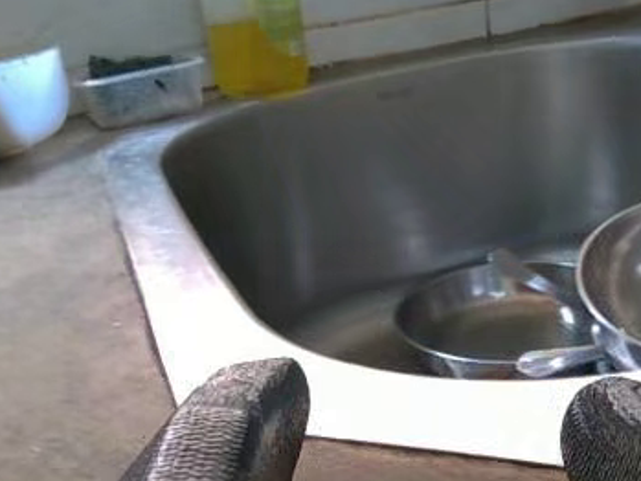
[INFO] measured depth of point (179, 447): 2.9 in
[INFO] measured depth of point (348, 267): 23.8 in
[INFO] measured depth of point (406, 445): 5.7 in
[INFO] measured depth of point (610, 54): 23.5 in
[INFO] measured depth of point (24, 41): 22.4 in
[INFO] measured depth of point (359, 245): 23.9 in
